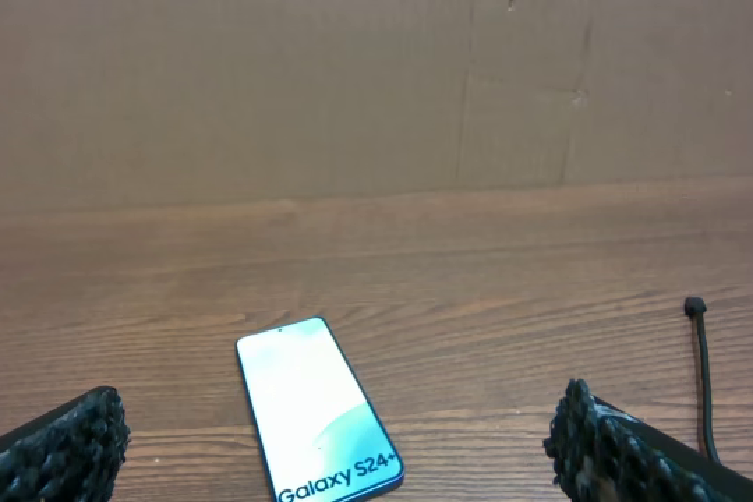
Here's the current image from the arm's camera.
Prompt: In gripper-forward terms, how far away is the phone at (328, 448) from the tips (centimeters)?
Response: 12

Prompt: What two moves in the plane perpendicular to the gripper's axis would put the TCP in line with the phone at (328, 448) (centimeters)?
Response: left: 1, down: 15

